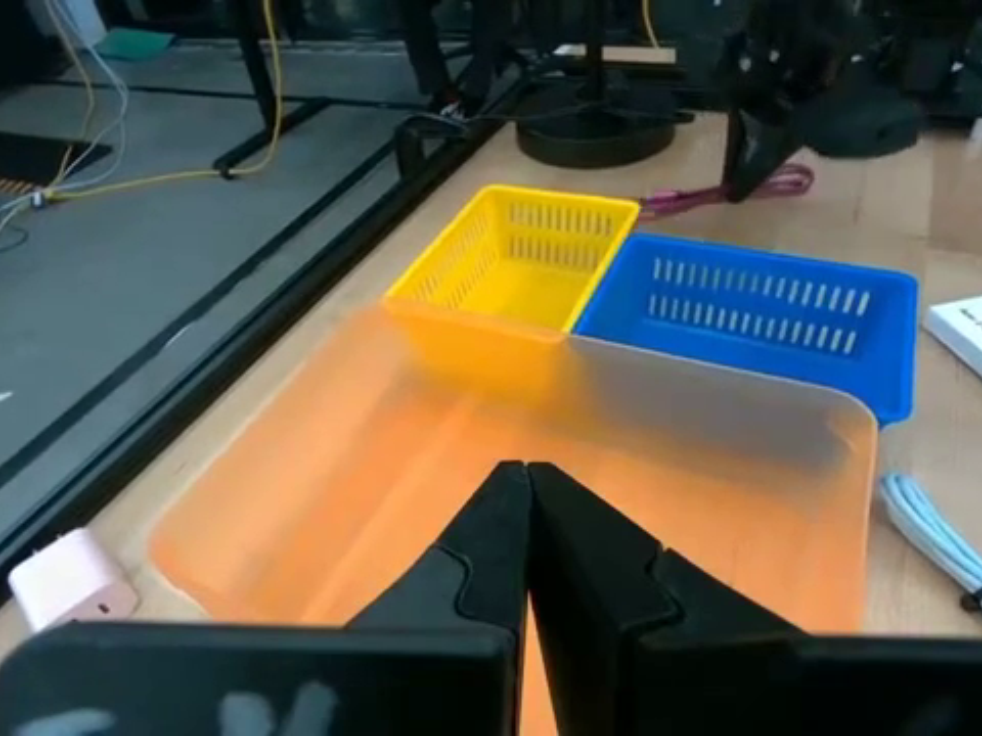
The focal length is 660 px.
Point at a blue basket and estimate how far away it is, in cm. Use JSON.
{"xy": [766, 313], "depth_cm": 38.9}
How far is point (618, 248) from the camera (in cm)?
39.5
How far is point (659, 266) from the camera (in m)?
0.404
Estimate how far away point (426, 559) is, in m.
0.071
